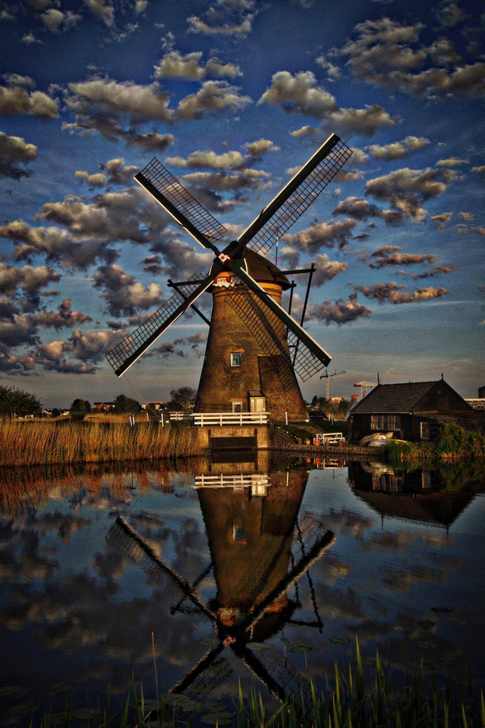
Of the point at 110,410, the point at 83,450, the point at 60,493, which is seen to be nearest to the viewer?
the point at 60,493

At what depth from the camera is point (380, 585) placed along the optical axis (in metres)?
6.55

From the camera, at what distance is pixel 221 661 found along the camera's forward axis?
4.62m

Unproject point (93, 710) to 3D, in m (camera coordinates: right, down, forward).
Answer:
(-1.00, 2.33, 3.64)

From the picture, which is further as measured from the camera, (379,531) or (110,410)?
(110,410)

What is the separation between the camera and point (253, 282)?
24.2m

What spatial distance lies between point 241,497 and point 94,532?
4.11 metres

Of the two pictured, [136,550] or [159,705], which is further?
[136,550]

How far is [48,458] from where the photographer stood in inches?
760

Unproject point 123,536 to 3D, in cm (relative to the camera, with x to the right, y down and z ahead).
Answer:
(-205, 299, 938)

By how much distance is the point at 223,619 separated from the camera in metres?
5.58

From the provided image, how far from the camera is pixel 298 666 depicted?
4.45 meters

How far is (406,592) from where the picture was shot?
249 inches

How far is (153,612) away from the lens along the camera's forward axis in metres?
5.83

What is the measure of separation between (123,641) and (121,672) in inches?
24.5

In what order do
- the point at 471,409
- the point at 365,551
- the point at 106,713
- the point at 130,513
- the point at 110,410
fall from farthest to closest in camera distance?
the point at 110,410 → the point at 471,409 → the point at 130,513 → the point at 365,551 → the point at 106,713

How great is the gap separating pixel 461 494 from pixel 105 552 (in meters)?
8.79

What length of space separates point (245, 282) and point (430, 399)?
33.5 feet

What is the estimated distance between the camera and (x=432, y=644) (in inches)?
188

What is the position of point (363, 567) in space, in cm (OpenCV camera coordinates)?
(162, 273, 732)

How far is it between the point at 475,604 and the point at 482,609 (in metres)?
0.17

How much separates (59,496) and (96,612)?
814cm

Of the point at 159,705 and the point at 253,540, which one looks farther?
the point at 253,540
